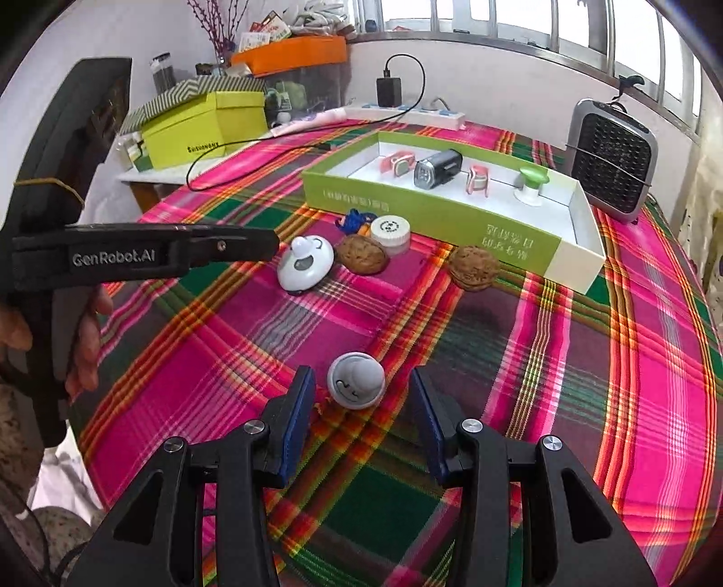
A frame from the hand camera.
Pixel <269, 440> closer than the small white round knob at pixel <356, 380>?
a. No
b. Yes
b.
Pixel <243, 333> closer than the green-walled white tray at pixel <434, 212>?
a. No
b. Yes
b.
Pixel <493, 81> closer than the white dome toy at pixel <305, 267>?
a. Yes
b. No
b.
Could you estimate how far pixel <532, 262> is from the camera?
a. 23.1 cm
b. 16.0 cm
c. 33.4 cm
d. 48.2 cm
b.
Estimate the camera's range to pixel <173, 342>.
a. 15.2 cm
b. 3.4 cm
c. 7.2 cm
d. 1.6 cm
a.
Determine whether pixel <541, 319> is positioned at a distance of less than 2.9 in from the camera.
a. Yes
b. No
b.
